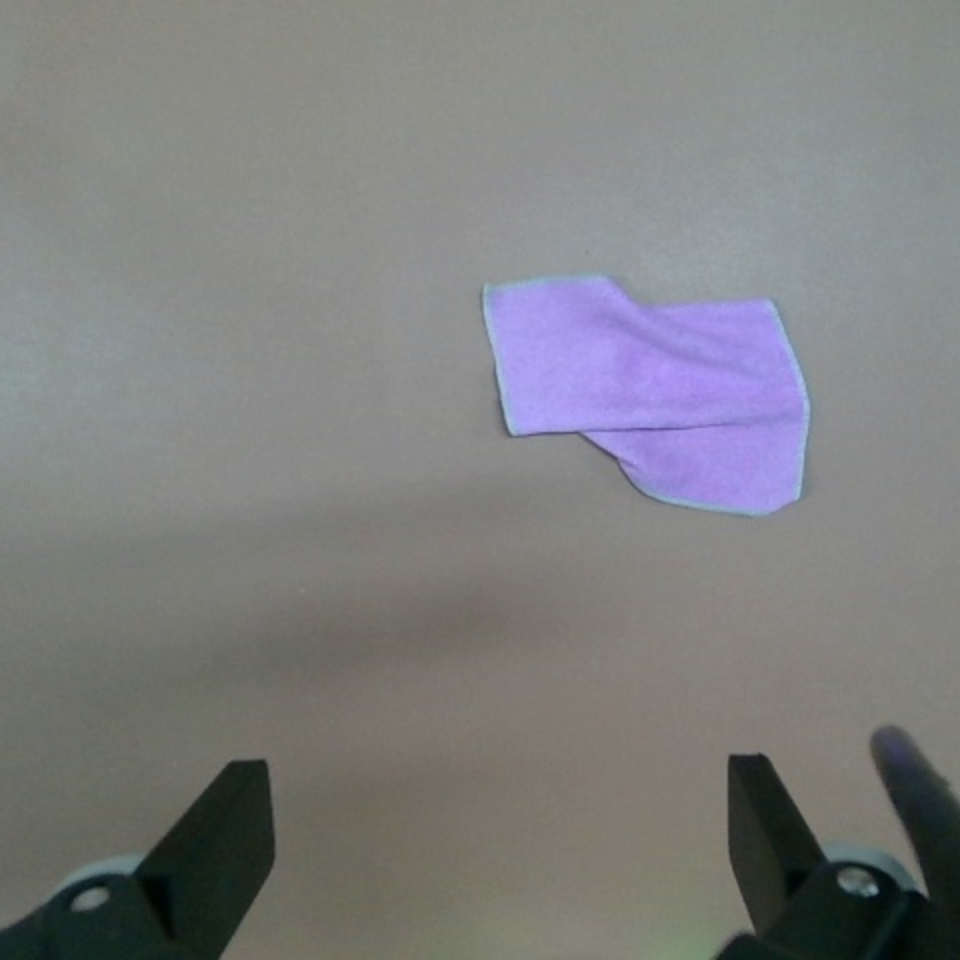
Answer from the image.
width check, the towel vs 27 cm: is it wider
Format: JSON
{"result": false}
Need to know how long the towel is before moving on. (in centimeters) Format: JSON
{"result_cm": 24.8}
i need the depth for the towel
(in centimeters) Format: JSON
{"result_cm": 60.9}
